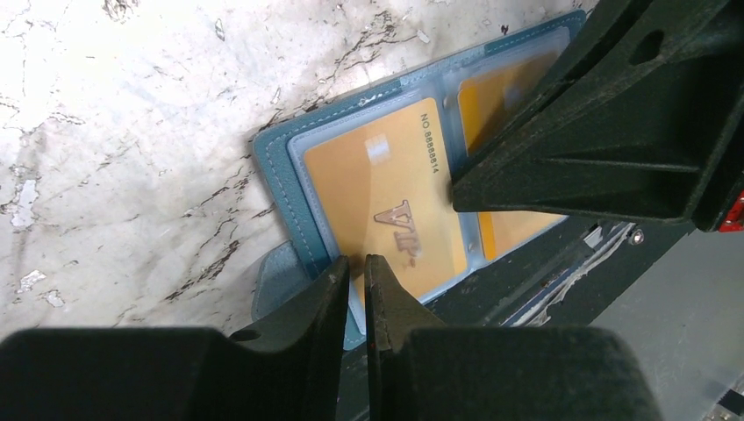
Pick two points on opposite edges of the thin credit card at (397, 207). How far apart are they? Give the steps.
Actual size ≈ 5.3 cm
Endpoints: (332, 234), (449, 187)
Size in the image = √((449 − 332)² + (234 − 187)²) = 126 px
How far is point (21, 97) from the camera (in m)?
0.095
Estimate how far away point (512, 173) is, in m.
0.140
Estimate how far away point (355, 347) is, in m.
0.178
